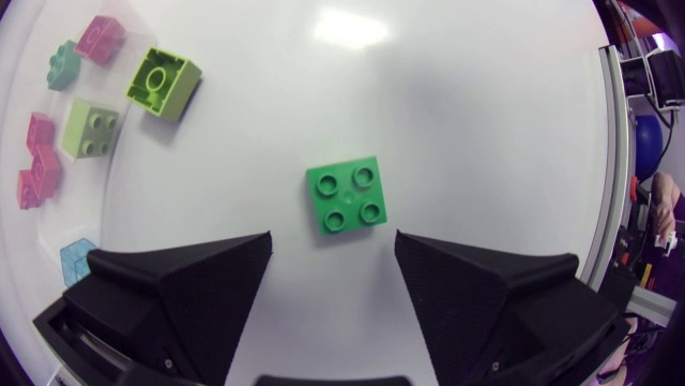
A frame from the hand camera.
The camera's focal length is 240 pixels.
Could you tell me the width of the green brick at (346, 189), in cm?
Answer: Looks like 3.1 cm.
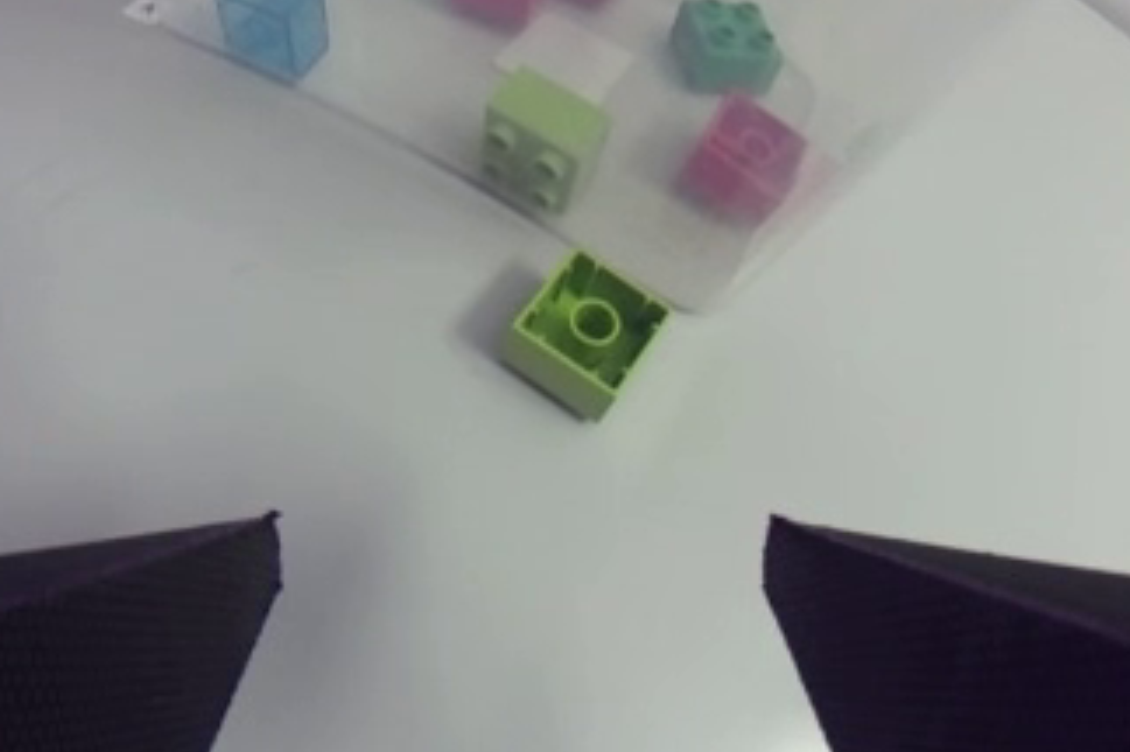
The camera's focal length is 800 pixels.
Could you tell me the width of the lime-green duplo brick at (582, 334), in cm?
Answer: Looks like 3.3 cm.
